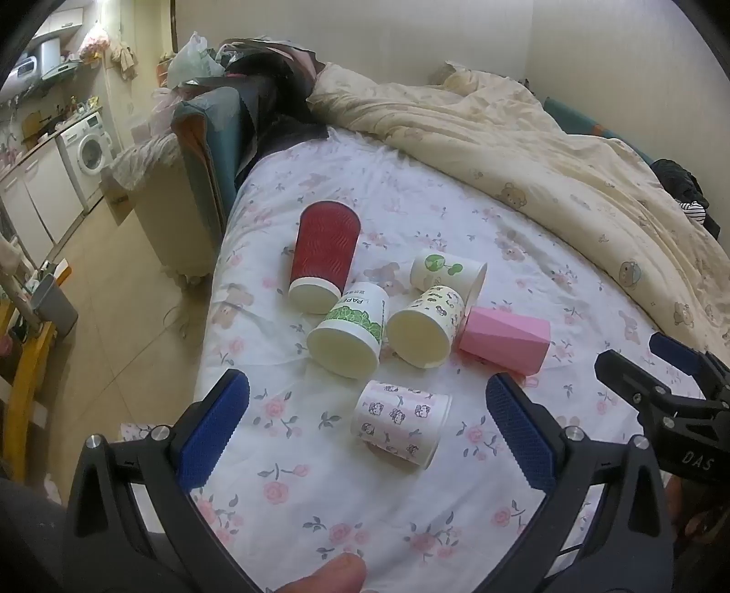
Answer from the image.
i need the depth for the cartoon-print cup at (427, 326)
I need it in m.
About 0.257 m
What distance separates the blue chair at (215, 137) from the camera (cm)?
About 36.9 cm
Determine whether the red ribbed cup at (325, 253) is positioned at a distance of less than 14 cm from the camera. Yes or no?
No
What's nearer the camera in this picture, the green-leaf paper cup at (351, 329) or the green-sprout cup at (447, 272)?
The green-leaf paper cup
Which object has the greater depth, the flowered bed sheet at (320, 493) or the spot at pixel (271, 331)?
The spot at pixel (271, 331)
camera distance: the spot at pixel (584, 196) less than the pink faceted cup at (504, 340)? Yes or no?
No
